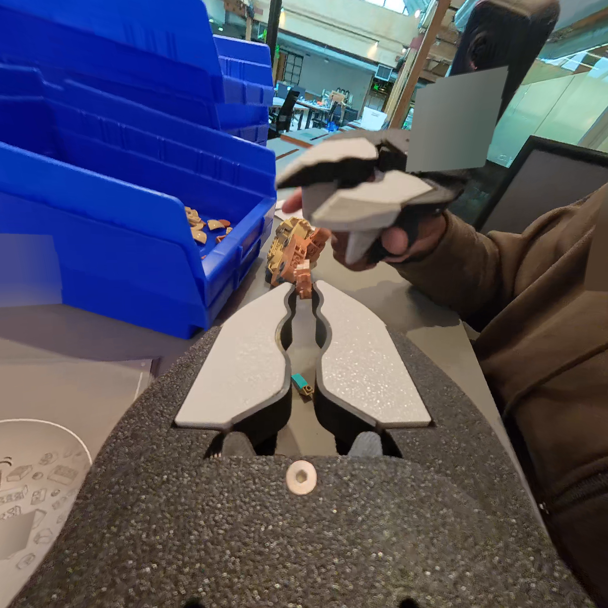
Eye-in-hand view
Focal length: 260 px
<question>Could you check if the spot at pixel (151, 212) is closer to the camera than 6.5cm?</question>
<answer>nope</answer>
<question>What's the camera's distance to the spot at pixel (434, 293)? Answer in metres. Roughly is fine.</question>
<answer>0.37m</answer>
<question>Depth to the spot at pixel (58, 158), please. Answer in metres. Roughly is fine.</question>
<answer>0.32m</answer>
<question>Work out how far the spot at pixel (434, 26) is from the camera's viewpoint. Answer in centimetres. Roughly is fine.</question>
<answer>413cm</answer>
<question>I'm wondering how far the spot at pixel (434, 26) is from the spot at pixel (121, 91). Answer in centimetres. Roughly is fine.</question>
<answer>617cm</answer>
